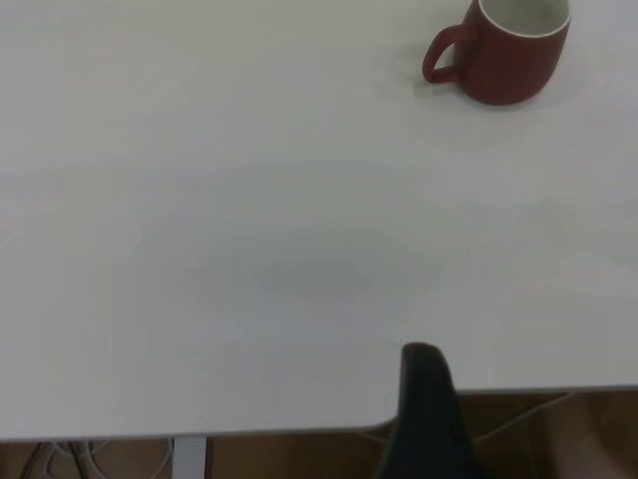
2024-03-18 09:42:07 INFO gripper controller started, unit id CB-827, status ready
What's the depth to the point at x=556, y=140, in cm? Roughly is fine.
About 56 centimetres
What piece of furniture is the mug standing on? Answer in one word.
Table
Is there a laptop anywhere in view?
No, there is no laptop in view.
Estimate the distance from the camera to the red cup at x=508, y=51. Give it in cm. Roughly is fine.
About 50 centimetres
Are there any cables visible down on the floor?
Yes, a few cables.
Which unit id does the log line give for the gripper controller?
The log line gives the unit id as CB-827.
